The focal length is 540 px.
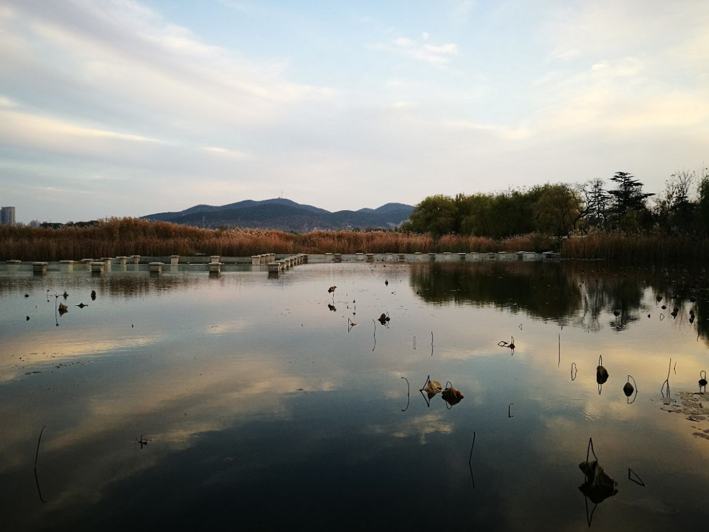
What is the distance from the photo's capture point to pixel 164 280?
630 inches

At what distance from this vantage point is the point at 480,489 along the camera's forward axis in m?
3.49

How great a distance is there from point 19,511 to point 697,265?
25310 millimetres

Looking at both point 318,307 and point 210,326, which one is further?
point 318,307

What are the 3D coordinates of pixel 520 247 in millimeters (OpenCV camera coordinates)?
(10285, -1150, 33458)

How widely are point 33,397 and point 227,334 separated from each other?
3215mm

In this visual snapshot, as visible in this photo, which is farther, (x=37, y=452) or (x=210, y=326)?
(x=210, y=326)

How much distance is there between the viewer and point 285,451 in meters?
4.00

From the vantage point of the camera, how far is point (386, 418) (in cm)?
470

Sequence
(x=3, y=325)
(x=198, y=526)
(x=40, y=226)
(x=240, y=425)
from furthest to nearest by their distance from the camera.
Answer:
(x=40, y=226) > (x=3, y=325) > (x=240, y=425) > (x=198, y=526)

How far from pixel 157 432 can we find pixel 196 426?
0.31 metres

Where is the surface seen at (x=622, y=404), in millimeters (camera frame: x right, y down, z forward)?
(2542, 1317, 5130)

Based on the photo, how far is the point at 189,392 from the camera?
210 inches

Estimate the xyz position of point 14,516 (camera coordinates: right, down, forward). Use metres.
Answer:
(-1.99, 1.47, 3.11)

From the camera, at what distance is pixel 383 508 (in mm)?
3249

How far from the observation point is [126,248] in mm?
25223

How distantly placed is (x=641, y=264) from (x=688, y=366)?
769 inches

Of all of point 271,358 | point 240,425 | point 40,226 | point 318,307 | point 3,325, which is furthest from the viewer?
point 40,226

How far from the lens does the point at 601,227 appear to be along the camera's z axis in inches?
1408

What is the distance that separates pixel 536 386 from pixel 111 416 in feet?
13.7

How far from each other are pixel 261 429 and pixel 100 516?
1.47 meters

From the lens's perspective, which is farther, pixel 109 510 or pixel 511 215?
pixel 511 215

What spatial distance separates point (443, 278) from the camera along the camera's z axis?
17.9 m
